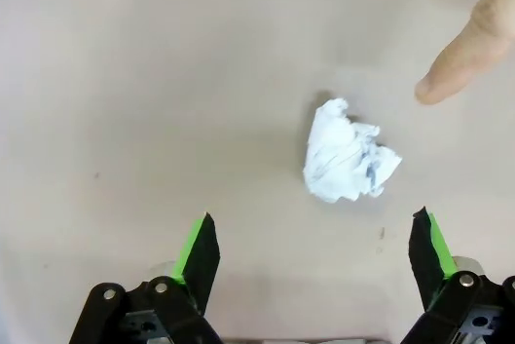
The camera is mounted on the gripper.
Judging by the image, how wide do you think the crumpled white paper ball is (centimeters)?
Answer: 4.9 cm
Please tell me the depth of the crumpled white paper ball as seen from the camera. I need it in centimeters.
Answer: 18.6 cm
Can you tell how far the bare tabletop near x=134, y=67 is from the camera (centimeters)?
Answer: 18.4 cm
